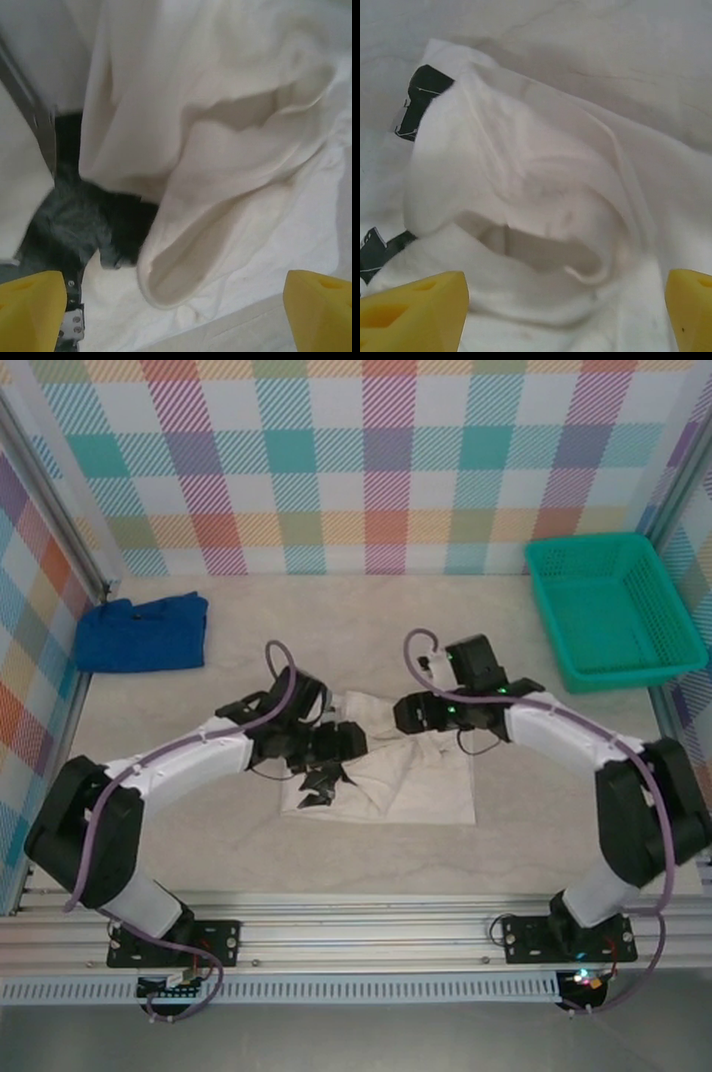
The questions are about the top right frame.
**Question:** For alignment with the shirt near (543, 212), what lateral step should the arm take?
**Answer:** Left by 12 mm

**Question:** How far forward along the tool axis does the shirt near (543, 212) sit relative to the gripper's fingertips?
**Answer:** Roughly 65 mm

